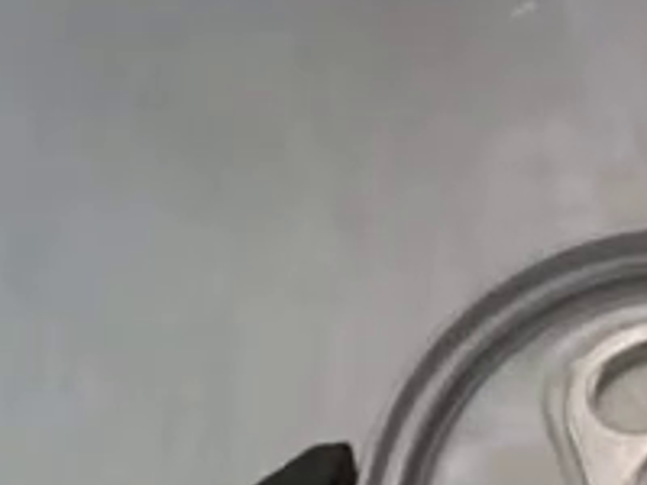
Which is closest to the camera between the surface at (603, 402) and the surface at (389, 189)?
the surface at (603, 402)
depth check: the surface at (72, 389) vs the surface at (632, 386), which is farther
the surface at (72, 389)
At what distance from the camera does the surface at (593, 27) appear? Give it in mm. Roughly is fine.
275 millimetres
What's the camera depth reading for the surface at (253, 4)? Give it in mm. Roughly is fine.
305 millimetres
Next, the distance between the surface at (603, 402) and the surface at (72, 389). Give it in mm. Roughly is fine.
178 millimetres
